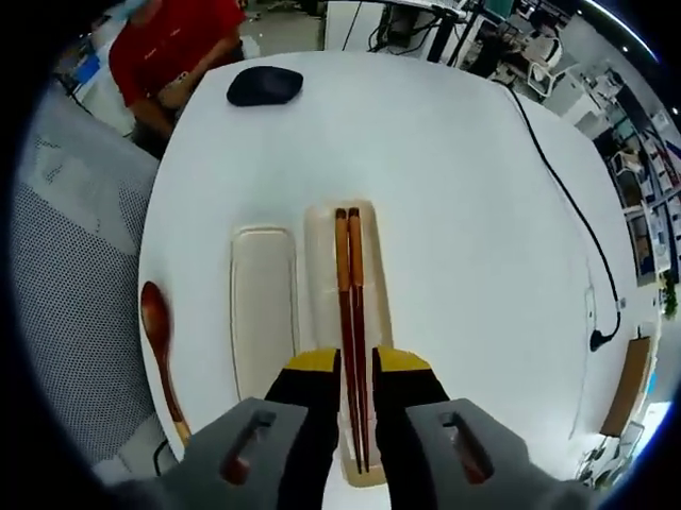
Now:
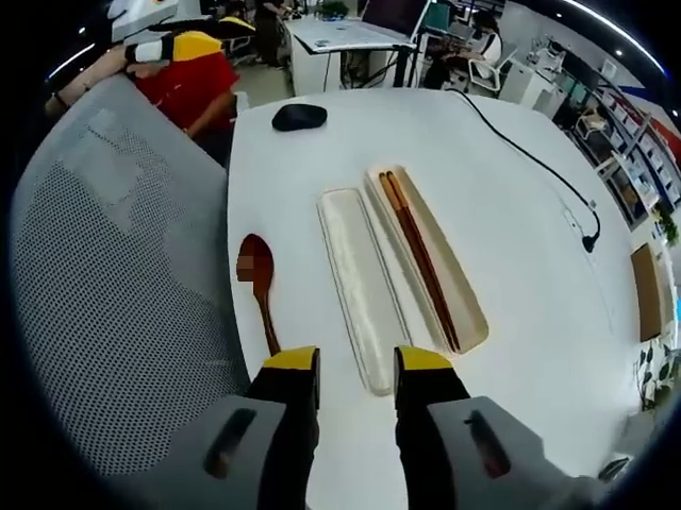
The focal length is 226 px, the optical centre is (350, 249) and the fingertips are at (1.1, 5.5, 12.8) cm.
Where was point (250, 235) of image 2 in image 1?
[148, 283]
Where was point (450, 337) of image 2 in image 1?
[360, 457]
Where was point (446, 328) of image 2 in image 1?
[358, 447]
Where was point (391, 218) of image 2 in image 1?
[329, 297]
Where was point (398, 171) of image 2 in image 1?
[367, 213]
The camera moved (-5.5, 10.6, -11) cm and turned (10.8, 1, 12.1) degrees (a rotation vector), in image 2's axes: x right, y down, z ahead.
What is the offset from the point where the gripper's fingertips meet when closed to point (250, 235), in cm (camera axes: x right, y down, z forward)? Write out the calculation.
Match in image 1: (148, 283)
Lens distortion: too large to triangulate
Depth ≈ 23.2 cm
Right of the camera ≈ -11.0 cm
Down from the camera ≈ -1.6 cm
From the fingertips = (right, down, depth) - fingertips = (-11.0, -1.6, 23.2) - (1.1, 5.5, 12.8) = (-12.1, -7.1, 10.4) cm
Is that point where the fingertips would close? no
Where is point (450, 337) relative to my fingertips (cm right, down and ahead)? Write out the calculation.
Match in image 1: (360, 457)
Lens distortion: too large to triangulate
Depth ≈ 19.9 cm
Right of the camera ≈ 10.1 cm
Down from the camera ≈ 8.8 cm
From the fingertips = (right, down, depth) - fingertips = (10.1, 8.8, 19.9) - (1.1, 5.5, 12.8) = (9.0, 3.3, 7.1) cm
Is that point where the fingertips would close? no
